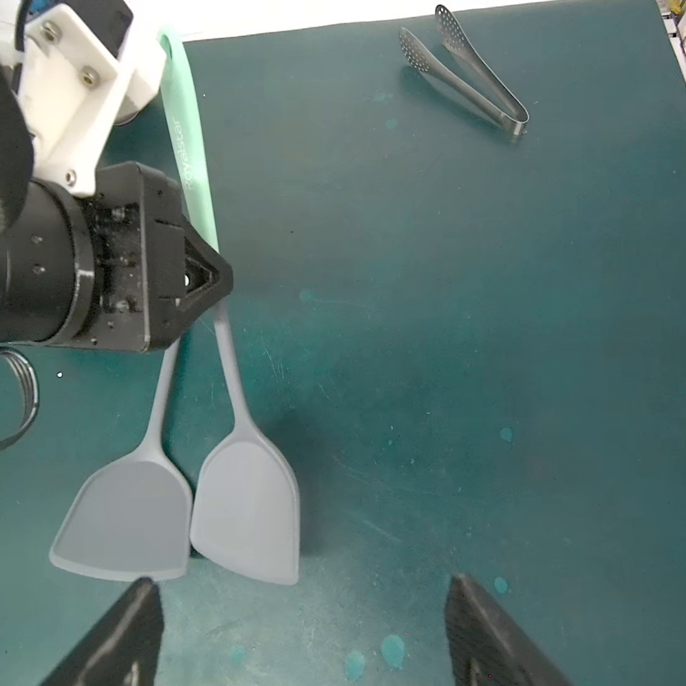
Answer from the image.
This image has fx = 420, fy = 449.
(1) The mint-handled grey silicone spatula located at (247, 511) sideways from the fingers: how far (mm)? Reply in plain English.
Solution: The side-to-side move that centers the gripper on the mint-handled grey silicone spatula located at (247, 511) is 42 mm to the left.
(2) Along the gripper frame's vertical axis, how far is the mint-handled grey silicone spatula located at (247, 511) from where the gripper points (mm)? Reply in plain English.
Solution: In the tool frame, the vertical correction needed to align with the mint-handled grey silicone spatula located at (247, 511) is 160 mm down.
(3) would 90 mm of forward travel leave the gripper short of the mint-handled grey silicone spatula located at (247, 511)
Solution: yes
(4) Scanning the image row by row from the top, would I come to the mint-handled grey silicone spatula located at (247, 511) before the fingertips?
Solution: Yes.
